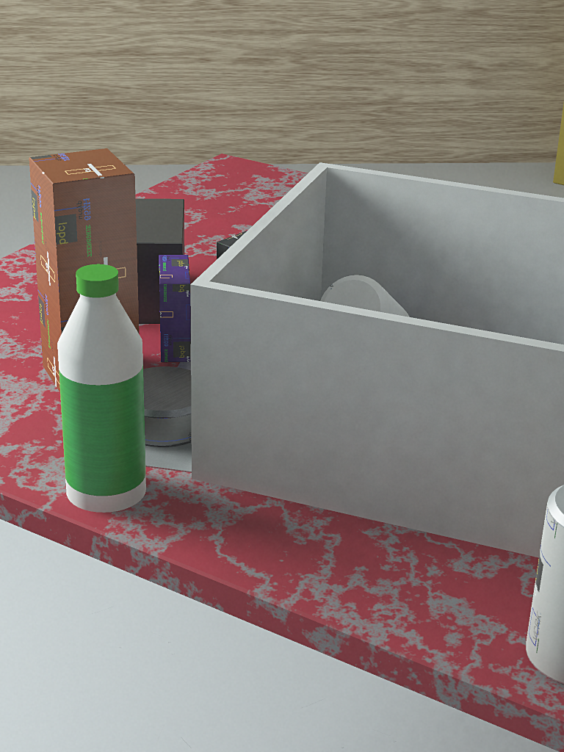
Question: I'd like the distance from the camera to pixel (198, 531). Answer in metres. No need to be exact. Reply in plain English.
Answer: From the look of it, pixel (198, 531) is 0.97 m from the camera.

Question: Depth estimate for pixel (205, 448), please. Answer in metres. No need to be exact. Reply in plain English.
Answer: The camera sees pixel (205, 448) at a depth of 1.01 m.

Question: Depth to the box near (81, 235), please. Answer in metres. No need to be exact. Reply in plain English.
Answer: The range from the camera to the box near (81, 235) is 1.07 m.

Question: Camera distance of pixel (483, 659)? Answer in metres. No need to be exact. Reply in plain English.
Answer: Pixel (483, 659) appears at a camera distance of 0.85 m.

